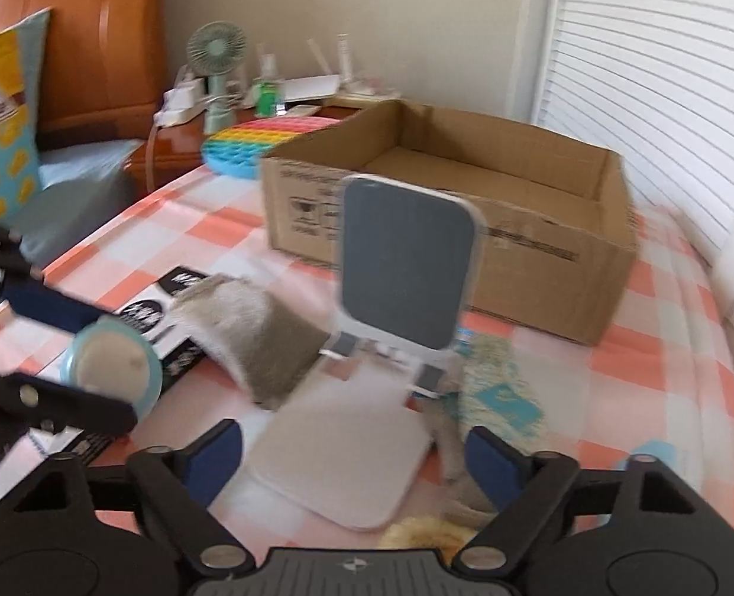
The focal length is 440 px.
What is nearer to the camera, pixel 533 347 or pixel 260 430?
pixel 260 430

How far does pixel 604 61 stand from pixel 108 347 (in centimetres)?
81.9

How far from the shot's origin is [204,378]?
0.23 meters

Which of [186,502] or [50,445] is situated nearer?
[186,502]

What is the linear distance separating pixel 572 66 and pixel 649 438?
813 millimetres

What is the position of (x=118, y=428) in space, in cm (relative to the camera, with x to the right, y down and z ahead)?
(-9.3, 4.8, 14.0)

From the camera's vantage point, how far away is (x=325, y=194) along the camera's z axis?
28.0 cm

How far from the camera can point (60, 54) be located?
683 mm

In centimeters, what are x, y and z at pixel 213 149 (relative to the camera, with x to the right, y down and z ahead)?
(-18.0, -17.9, 48.2)

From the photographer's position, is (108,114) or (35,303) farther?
(108,114)

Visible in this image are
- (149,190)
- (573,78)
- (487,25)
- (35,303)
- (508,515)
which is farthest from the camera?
(487,25)

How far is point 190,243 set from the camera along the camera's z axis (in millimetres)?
344

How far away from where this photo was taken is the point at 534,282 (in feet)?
0.82

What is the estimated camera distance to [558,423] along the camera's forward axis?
217 millimetres

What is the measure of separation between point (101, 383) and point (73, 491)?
0.09 metres

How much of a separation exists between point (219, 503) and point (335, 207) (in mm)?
192

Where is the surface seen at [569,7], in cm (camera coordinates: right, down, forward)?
(42.9, -61.9, 70.8)

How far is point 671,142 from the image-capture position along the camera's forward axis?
0.46 m

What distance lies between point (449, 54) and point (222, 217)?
798mm

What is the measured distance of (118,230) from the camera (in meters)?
0.36

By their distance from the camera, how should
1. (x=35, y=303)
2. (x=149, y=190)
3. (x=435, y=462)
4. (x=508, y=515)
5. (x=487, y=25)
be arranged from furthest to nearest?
(x=487, y=25)
(x=149, y=190)
(x=435, y=462)
(x=35, y=303)
(x=508, y=515)

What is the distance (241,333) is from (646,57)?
664mm

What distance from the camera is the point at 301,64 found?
926 millimetres
